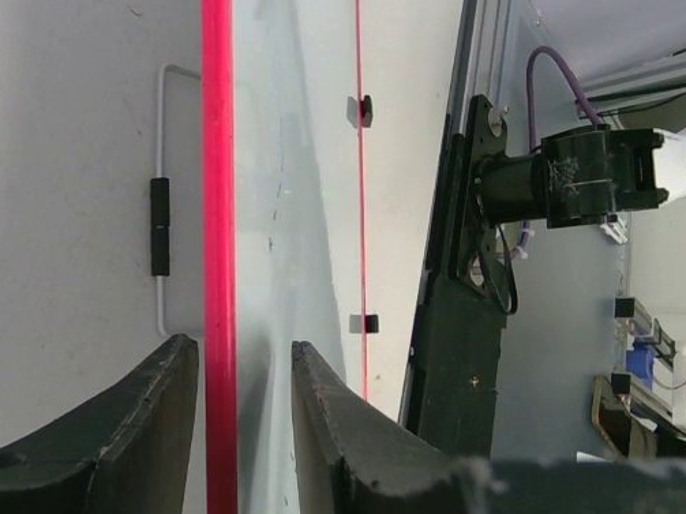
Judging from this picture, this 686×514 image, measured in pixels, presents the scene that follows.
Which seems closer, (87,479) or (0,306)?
(87,479)

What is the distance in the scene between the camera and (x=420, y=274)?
525 mm

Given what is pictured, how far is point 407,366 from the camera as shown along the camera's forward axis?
0.52 m

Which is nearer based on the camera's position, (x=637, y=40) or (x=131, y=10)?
(x=131, y=10)

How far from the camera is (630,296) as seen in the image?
3.251 ft

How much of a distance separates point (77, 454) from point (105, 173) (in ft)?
0.81

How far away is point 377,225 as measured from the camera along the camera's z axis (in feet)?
1.57

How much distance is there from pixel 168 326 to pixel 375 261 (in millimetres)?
203

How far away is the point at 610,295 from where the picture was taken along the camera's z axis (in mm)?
946

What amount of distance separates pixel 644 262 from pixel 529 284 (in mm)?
2002

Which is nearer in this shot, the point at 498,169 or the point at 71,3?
the point at 71,3

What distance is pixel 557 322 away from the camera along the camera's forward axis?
2.516ft

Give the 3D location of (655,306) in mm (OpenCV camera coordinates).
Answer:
(1167, 190, 2396)

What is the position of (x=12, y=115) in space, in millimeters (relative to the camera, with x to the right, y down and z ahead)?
(-152, -66, 255)

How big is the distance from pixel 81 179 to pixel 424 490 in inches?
11.09

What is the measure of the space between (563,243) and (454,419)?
0.35 m

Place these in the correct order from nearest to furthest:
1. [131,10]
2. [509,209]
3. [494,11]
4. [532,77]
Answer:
[131,10], [509,209], [494,11], [532,77]

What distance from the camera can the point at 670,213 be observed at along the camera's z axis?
97.50 inches

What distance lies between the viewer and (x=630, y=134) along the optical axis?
1.699 feet

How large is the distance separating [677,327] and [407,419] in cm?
215.5

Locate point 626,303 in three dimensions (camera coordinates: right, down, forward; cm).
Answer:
(42.8, 7.3, 96.4)

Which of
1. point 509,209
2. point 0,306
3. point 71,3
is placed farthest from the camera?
point 509,209

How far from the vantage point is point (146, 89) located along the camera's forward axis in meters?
0.32
